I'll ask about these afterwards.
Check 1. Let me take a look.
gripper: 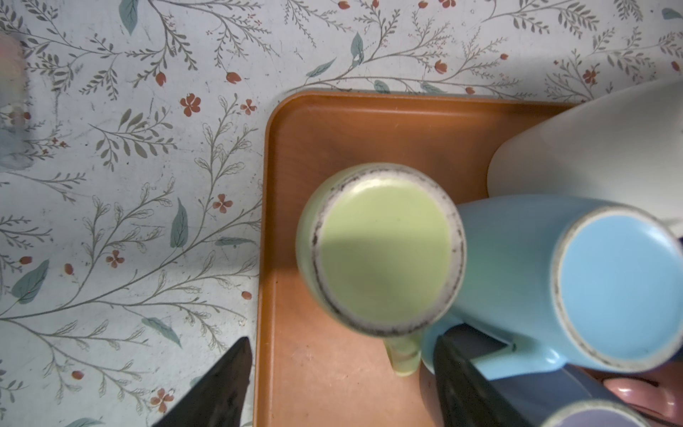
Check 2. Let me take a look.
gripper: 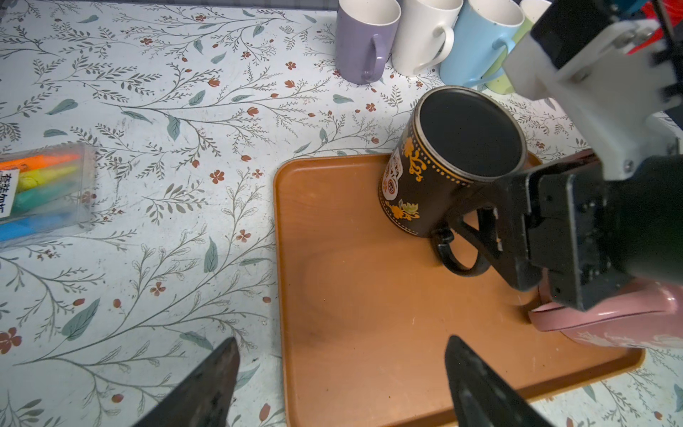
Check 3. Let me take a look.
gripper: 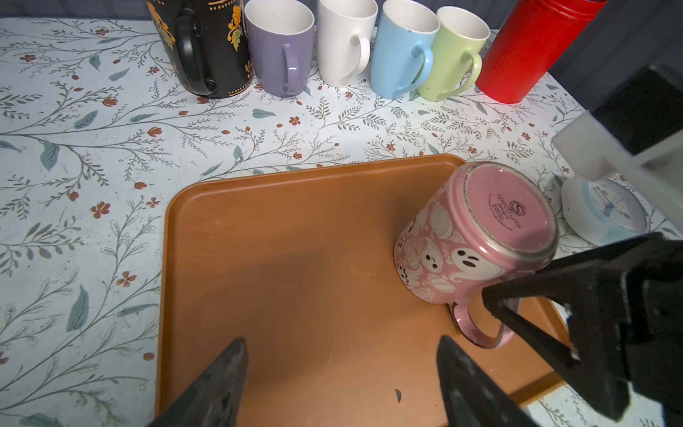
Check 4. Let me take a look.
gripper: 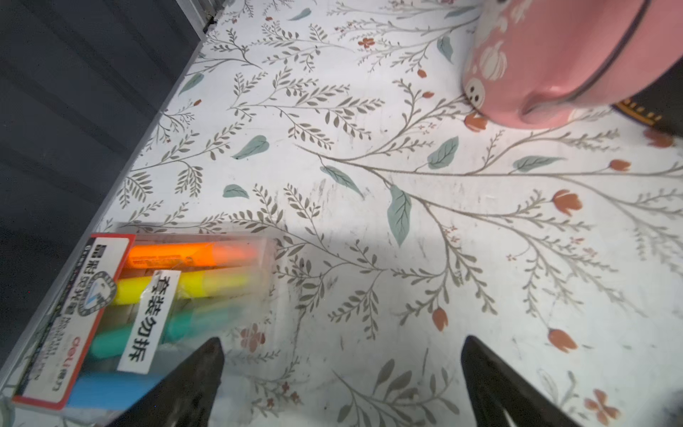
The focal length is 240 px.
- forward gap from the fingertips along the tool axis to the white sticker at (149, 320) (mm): 36
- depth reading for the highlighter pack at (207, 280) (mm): 142
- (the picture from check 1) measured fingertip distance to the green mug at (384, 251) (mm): 42
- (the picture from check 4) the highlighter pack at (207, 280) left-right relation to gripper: left
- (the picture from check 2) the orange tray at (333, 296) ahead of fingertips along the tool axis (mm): 121
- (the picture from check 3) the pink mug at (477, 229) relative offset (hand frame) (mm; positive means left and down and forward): (-93, -7, 78)
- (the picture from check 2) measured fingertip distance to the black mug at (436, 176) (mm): 156
